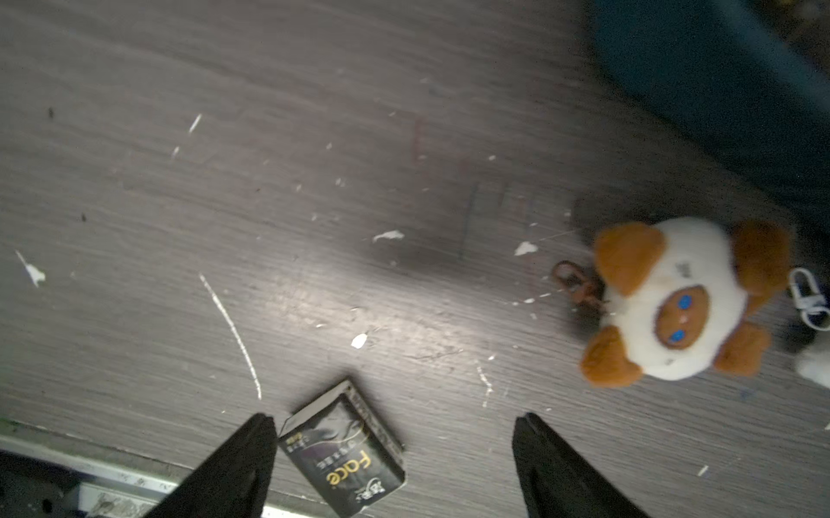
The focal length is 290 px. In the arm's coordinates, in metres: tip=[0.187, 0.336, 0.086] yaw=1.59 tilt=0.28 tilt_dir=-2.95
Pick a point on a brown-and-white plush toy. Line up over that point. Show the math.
Brown-and-white plush toy: at (674, 300)
Where the gripper would land: (412, 328)
Gap right in the picture: about 0.112 m
Gap up in the picture: about 0.030 m
Picture right, in the arm's axes = (cos(yaw), sin(yaw)) = (cos(1.59), sin(1.59)) = (-0.019, 1.000)
Picture up, in the arm's axes = (-sin(yaw), cos(yaw)) = (-1.000, -0.019)
Move = gap right * picture right + gap up * picture up = 0.112 * (-0.019, 1.000) + 0.030 * (-1.000, -0.019) = (-0.032, 0.111) m
Target = tip + move = (0.187, 0.336) + (-0.032, 0.111) = (0.155, 0.447) m
Distance to move = sqrt((-0.032)^2 + 0.111^2) = 0.116 m
Lined up to begin with (within 0.02 m)? 0.116 >= 0.02, so no
